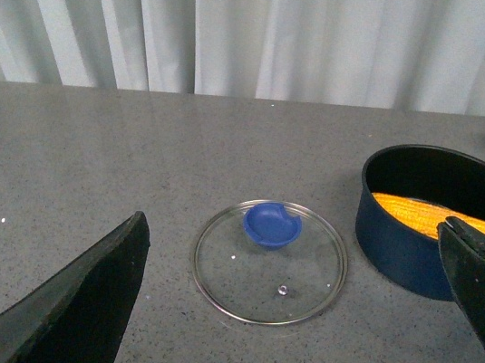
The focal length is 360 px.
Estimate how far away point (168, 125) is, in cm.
66.0
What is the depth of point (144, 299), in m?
0.35
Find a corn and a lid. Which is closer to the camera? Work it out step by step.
Corn: pixel (421, 215), depth ~ 41.1 cm
Lid: pixel (260, 281), depth ~ 37.3 cm
Compare the depths: 37.3 < 41.1
Closer: lid
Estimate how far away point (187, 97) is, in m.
0.77
